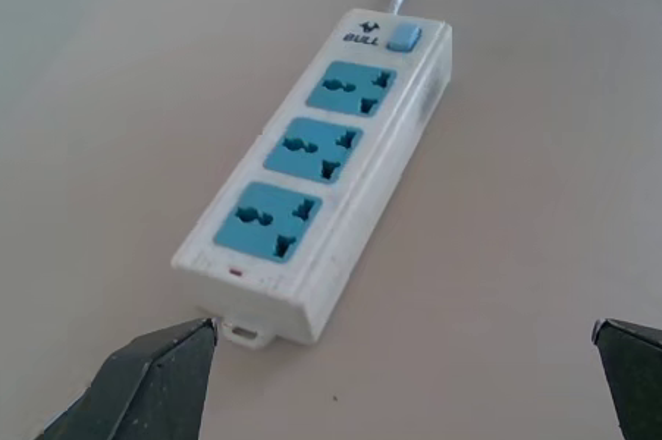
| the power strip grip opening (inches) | 2.4 |
